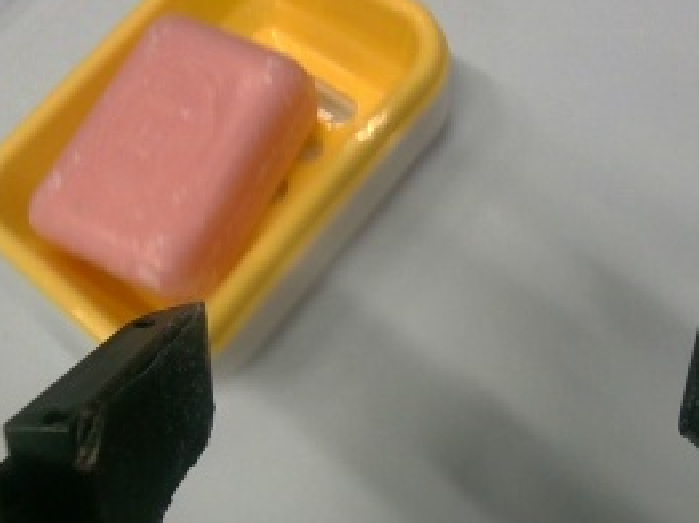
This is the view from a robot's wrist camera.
grip width for the soap at column 158, row 185 ... 57 mm
estimated depth of the soap at column 158, row 185 ... 152 mm
